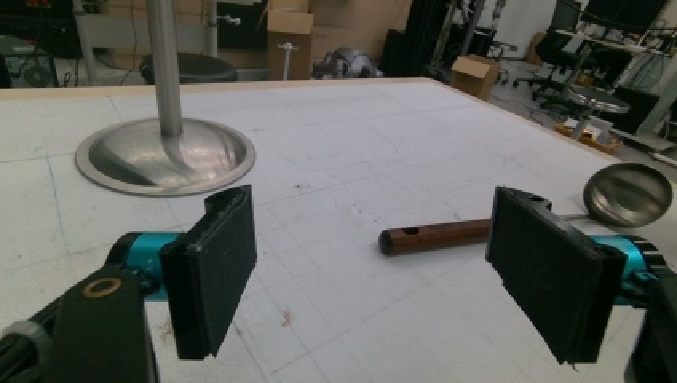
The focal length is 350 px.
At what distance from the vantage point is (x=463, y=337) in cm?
20.8

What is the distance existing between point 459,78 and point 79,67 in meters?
2.81

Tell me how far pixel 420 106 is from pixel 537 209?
0.53 meters

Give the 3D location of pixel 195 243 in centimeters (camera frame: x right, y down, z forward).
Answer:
(-2.8, 1.0, 6.8)

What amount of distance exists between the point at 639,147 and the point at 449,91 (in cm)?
321.0

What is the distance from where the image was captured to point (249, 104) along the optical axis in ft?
1.49

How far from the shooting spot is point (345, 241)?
261 millimetres

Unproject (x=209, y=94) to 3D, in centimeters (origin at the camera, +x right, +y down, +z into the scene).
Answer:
(-17.1, -12.8, 45.8)

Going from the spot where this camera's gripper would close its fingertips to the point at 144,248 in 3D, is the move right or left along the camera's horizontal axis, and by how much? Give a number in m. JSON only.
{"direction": "left", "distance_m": 0.053}

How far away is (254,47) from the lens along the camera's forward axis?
2769 mm

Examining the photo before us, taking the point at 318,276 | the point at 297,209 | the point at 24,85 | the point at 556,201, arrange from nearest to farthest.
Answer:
1. the point at 318,276
2. the point at 297,209
3. the point at 556,201
4. the point at 24,85

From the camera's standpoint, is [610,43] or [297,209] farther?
[610,43]

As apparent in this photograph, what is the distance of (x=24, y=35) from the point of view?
2134mm

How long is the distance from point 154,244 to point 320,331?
0.14 m

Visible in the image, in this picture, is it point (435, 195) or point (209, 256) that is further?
point (435, 195)

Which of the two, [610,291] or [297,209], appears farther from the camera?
[297,209]

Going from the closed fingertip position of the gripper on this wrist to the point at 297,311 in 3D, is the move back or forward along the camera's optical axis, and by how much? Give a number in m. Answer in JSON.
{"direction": "forward", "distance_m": 0.089}

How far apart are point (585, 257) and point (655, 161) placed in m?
3.60

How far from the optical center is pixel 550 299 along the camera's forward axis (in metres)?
0.07

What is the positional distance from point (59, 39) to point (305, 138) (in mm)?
2613

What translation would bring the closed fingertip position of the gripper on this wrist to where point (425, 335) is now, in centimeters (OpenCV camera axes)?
(4.2, 7.8, 9.0)

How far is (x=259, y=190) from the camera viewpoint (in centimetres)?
29.7

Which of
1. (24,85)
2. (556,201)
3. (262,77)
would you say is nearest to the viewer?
(556,201)

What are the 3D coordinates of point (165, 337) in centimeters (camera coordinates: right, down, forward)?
(-8.8, 7.4, 17.5)

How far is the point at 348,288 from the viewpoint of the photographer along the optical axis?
224 millimetres

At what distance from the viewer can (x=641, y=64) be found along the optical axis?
10.080 feet

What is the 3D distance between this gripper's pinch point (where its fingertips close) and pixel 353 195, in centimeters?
20.3
